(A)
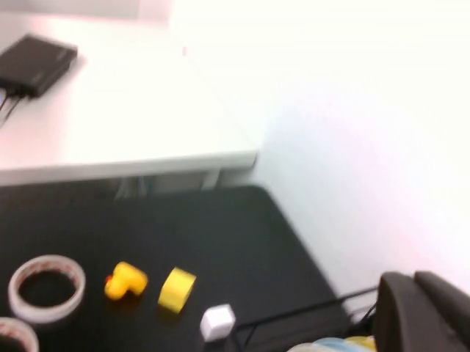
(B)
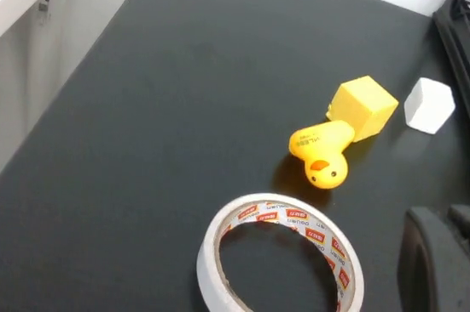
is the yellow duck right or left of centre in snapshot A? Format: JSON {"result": "left"}
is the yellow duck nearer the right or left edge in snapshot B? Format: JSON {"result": "right"}
